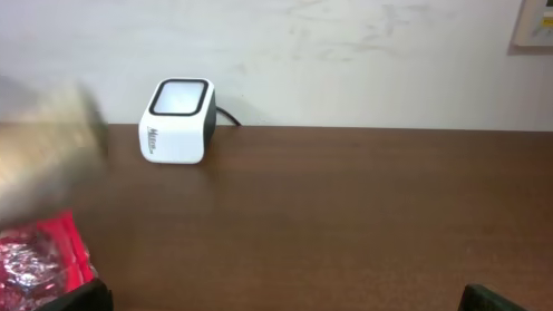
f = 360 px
Prompt: Need to know if the surface at column 304, row 211 is further from the camera than the surface at column 496, row 106. Write 1 for yes and 0 for no.
Response: 0

Prompt: Along the viewing direction, how far away is the surface at column 127, row 187? Reply in plain English.
Response: The estimated depth of the surface at column 127, row 187 from the camera is 46.2 centimetres.

Prompt: Tell me: the surface at column 77, row 292 or the surface at column 433, row 241, which is nearer the camera? Reply in plain English.
Response: Of the surface at column 77, row 292 and the surface at column 433, row 241, the lower depth value goes to the surface at column 77, row 292.

Prompt: The surface at column 215, row 171 from the surface at column 31, row 279, distance? Reply in plain English.
Response: The surface at column 215, row 171 and the surface at column 31, row 279 are 26.0 centimetres apart.

Prompt: closer one? the surface at column 215, row 171 / the surface at column 31, row 279
Reply in plain English.
Response: For the surface at column 215, row 171 versus the surface at column 31, row 279, closer to the camera is the surface at column 31, row 279.

Prompt: Distance between the surface at column 304, row 211 and the surface at column 127, row 187 please
Reply in plain English.
Response: Straight-line distance, the surface at column 304, row 211 to the surface at column 127, row 187: 22.8 centimetres.

